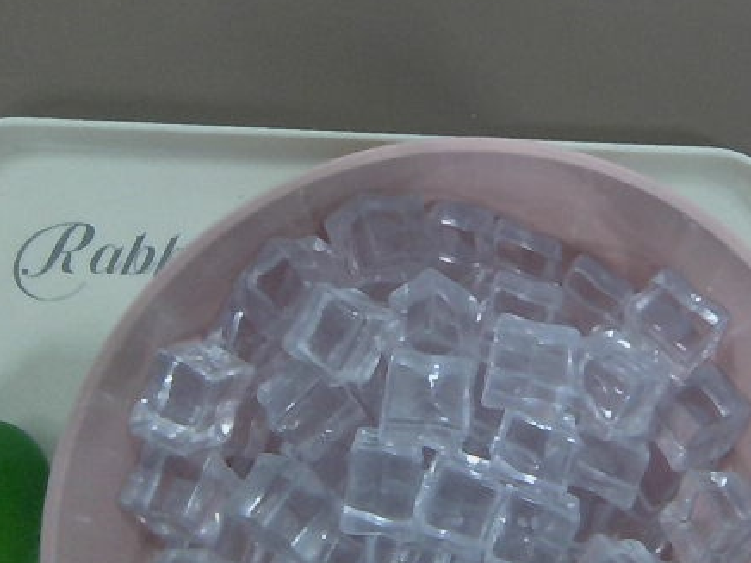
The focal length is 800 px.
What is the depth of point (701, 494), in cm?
23.6
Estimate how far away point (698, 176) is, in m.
0.29
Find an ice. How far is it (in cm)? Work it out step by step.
Pixel: (197, 383)
Endpoints: (170, 448), (211, 342)
Apparent size = sqrt((211 - 170)^2 + (448 - 342)^2) = 114 px
Real size: about 2.9 cm
Distance = focal length * real size / apparent size = 800 * 2.9 / 114 = 20.4 cm
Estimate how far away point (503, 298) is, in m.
0.23
